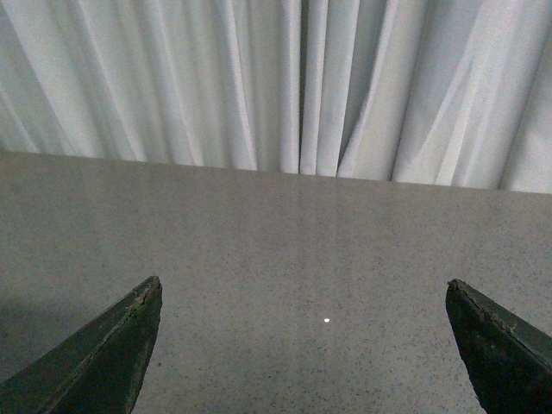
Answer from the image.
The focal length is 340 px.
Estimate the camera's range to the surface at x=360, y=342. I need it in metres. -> That's 0.358 metres.
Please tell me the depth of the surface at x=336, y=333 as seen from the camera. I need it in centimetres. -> Roughly 37.0 centimetres.
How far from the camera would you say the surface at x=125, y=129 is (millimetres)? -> 719 millimetres.
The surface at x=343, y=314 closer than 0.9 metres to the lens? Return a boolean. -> true
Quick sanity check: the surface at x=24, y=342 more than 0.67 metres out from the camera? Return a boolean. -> false
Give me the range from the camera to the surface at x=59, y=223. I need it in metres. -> Around 0.562 metres.
